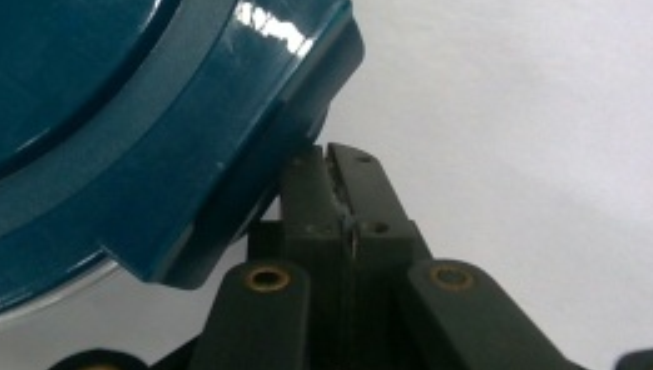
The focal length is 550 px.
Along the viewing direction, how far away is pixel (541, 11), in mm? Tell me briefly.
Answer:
About 152 millimeters.
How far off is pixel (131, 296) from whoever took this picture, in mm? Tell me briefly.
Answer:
It's about 147 millimeters away.
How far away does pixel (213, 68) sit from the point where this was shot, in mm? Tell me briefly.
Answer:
I'd estimate 82 millimeters.
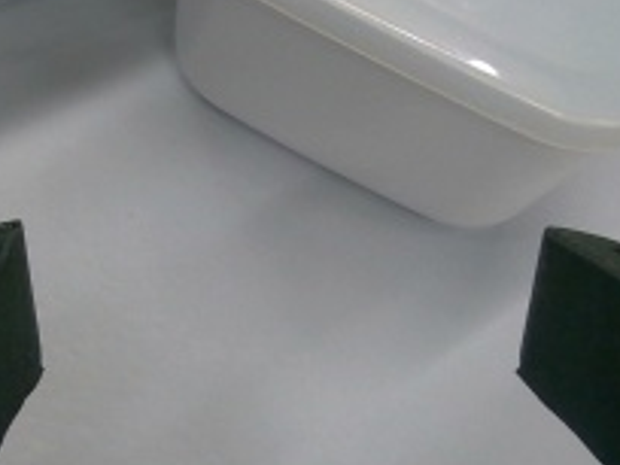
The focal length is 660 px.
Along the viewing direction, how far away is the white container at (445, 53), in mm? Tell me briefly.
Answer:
About 144 millimeters.
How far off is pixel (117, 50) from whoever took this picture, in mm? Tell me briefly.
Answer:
It's about 199 millimeters away.
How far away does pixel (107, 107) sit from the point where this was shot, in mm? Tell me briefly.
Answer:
I'd estimate 189 millimeters.
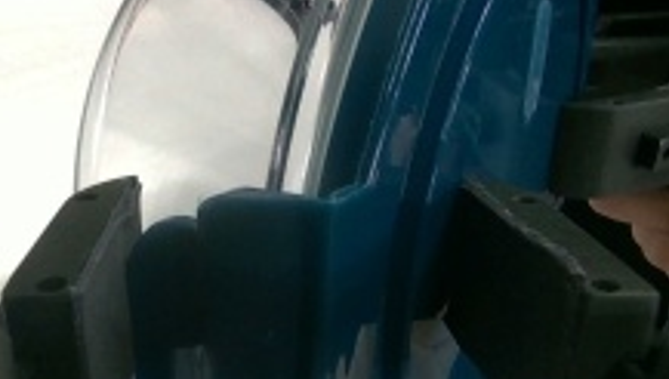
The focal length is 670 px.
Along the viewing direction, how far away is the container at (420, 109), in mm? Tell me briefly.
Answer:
About 102 millimeters.
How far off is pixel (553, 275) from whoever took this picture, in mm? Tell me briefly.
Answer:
It's about 86 millimeters away.
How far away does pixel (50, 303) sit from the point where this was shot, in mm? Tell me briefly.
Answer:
I'd estimate 74 millimeters.
